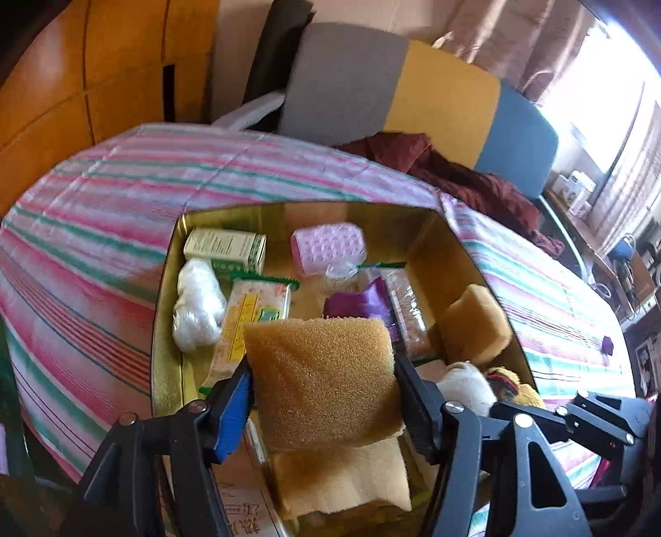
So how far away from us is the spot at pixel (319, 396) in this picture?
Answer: 91 millimeters
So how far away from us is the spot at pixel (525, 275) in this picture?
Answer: 338 millimeters
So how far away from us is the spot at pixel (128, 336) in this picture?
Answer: 170 millimeters
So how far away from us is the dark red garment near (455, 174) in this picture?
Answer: 501 millimeters
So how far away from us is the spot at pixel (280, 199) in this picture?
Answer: 307 millimeters
